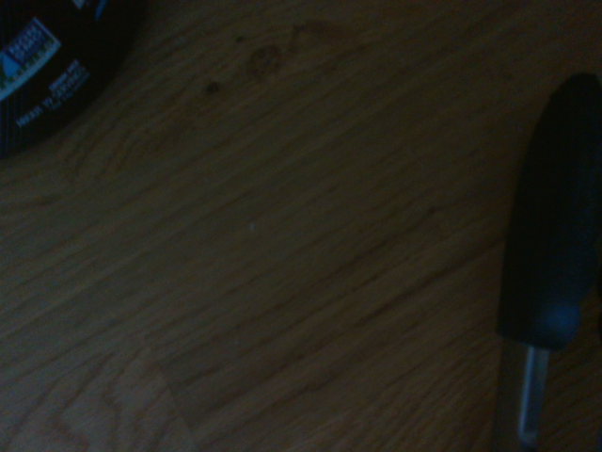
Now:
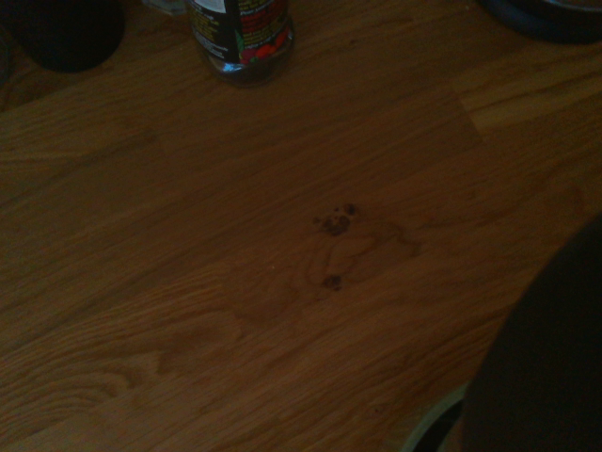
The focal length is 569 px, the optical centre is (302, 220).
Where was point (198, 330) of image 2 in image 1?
out of view
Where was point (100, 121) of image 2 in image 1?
out of view
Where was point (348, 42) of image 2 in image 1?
out of view
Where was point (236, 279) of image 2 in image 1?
out of view
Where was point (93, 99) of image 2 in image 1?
out of view
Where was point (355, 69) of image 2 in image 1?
out of view
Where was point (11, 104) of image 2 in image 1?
out of view
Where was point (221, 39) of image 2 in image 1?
out of view
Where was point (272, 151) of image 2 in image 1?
out of view
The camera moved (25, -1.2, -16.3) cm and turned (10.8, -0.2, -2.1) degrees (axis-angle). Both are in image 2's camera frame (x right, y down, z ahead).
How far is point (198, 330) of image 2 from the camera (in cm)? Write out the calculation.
Match in image 1: out of view, so can't triangulate
Depth ≈ 34.8 cm
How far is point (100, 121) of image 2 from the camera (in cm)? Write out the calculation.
Match in image 1: out of view, so can't triangulate
Depth ≈ 38.6 cm
